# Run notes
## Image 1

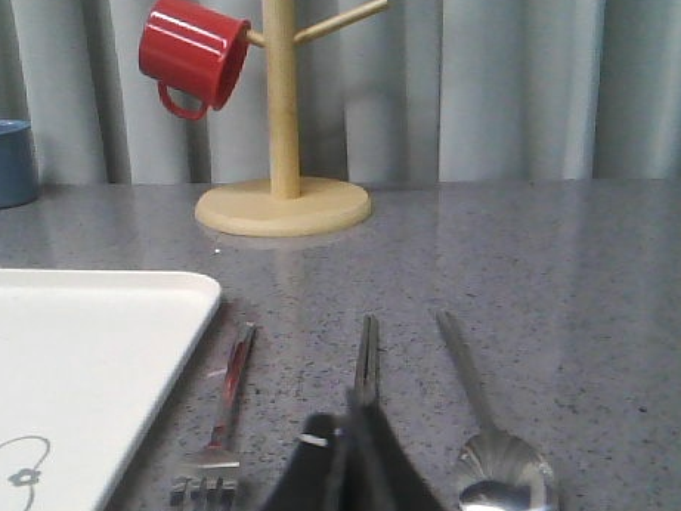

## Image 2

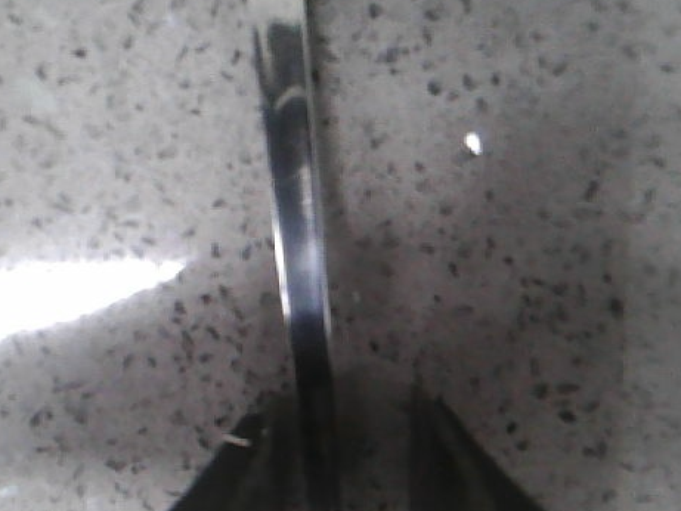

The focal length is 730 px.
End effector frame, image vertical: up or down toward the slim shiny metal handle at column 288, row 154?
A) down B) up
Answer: B)
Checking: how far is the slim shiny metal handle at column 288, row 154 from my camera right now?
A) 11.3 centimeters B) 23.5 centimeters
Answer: A)
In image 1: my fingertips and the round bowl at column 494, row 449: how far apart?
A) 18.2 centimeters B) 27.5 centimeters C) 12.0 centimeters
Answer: A)
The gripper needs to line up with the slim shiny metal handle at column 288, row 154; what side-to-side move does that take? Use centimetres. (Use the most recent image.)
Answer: left: 1.0 centimeters
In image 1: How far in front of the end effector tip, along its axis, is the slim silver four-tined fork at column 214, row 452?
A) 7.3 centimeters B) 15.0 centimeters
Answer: B)
